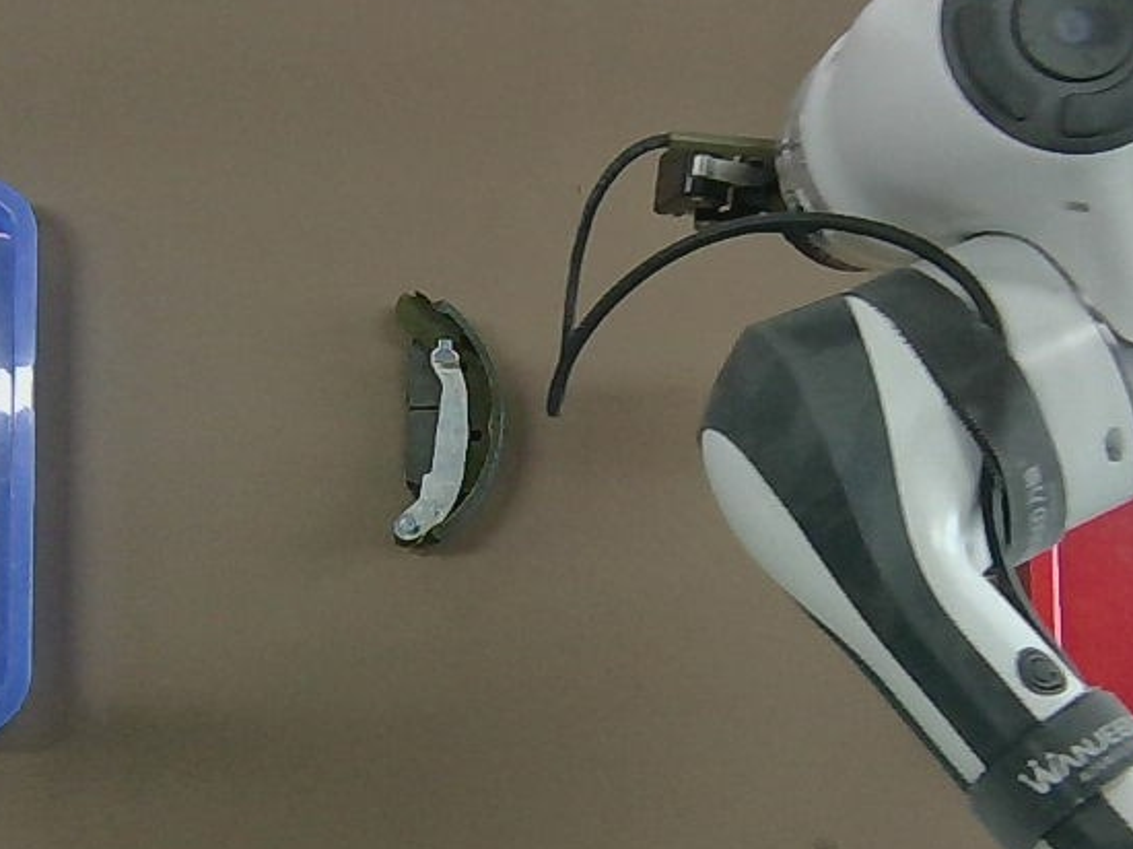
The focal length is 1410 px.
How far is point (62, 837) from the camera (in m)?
0.838
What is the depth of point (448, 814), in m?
0.837
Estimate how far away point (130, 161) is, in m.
0.884
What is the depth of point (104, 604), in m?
0.851
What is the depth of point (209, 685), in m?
0.846
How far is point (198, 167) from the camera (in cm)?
88.5
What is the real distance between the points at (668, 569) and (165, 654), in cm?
30.7
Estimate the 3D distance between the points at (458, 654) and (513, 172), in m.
0.302
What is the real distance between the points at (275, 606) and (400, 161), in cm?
28.7
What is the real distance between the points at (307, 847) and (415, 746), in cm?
8.7
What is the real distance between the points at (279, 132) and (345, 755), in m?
0.387
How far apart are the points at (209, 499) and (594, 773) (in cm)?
28.5
